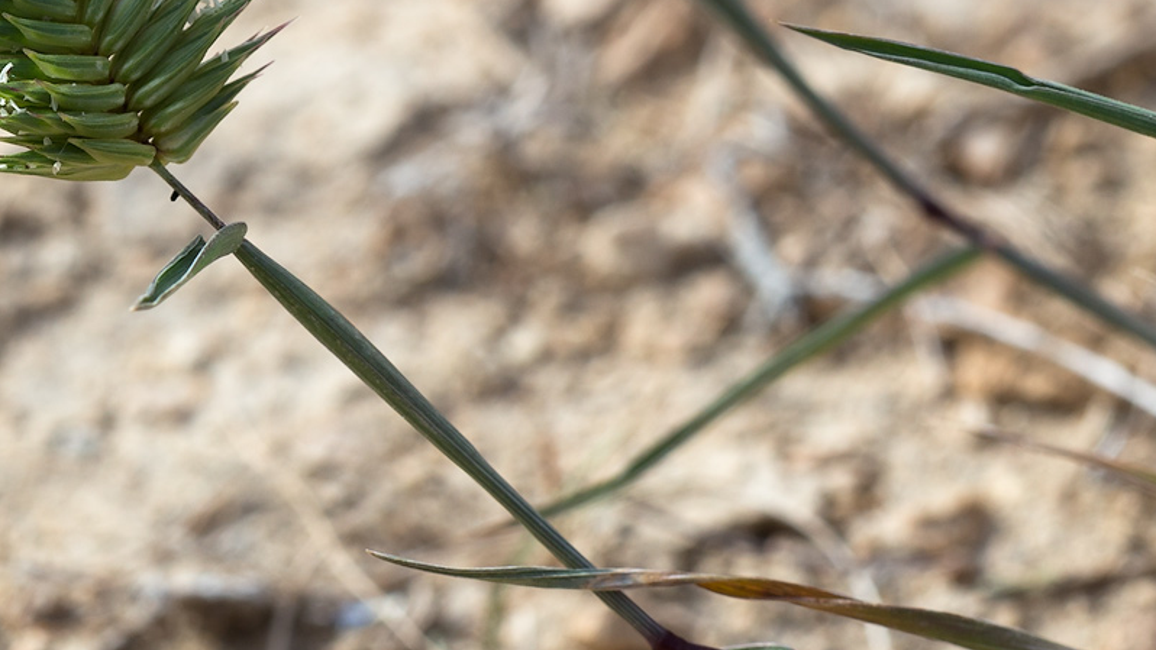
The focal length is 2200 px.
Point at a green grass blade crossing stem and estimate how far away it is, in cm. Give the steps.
Pixel: (771, 374)
Edge pixels: (548, 514), (974, 246)
Apparent span = √((974 - 548)² + (514 - 246)²) = 503 px
Real span ≈ 3.2 cm
Distance from the camera = focal length × real span / apparent span = 2200 × 3.2 / 503 = 14.0 cm
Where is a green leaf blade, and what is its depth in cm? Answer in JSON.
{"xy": [190, 264], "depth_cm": 10.4}
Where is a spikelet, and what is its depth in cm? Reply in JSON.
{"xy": [74, 25], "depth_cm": 11.0}
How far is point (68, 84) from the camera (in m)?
0.110
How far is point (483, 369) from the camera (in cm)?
18.8
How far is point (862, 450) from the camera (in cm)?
17.7
